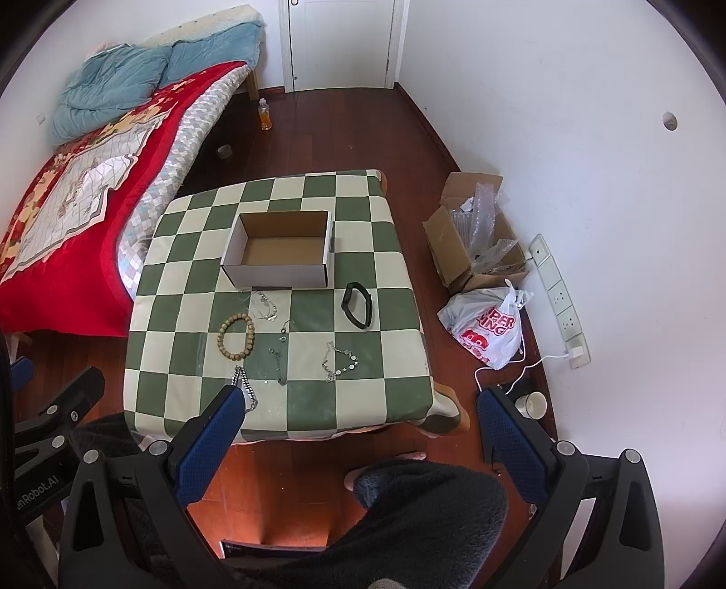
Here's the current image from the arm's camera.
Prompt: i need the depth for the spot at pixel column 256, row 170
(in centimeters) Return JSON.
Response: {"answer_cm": 129.0}

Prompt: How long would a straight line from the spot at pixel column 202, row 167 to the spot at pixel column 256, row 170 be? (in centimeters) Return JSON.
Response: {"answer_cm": 39.8}

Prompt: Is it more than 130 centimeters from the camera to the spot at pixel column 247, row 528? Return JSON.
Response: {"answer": false}

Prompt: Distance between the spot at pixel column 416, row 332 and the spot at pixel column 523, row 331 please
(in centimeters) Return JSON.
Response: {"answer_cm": 66.9}

